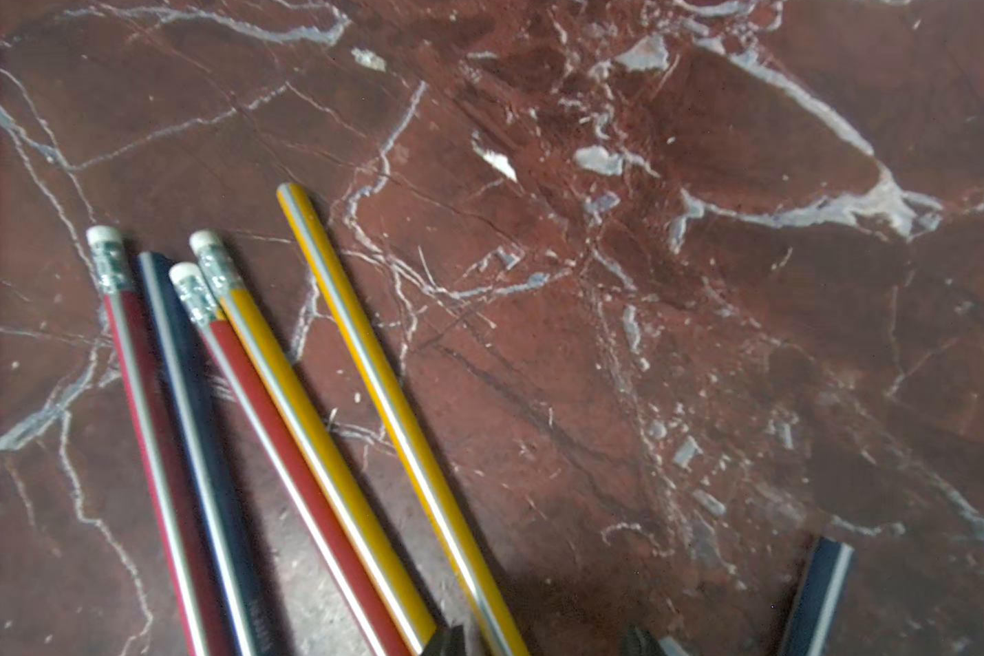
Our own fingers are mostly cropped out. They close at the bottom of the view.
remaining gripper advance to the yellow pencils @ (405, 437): 1.4 inches
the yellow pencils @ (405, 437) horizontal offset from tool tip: 1.3 inches to the left
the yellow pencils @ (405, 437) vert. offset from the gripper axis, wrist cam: 1.0 inches up
